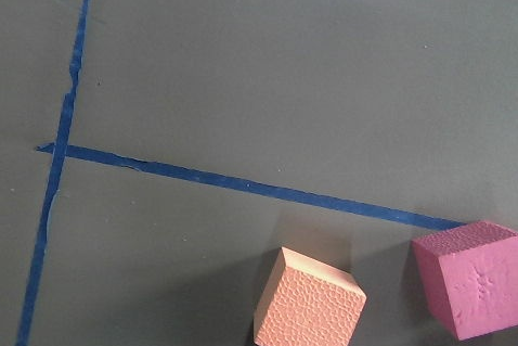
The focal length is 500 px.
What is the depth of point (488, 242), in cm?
34.4
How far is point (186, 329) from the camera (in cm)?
40.7
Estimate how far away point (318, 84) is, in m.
0.398
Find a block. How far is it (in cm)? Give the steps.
Position in the image: (475, 270)
Endpoints: (463, 226), (492, 331)
Size in the image = sqrt((492 - 463)^2 + (331 - 226)^2) = 109 px
True size ≈ 7.8 cm
Distance = focal length * true size / size in the image = 500 * 7.8 / 109 = 35.8 cm
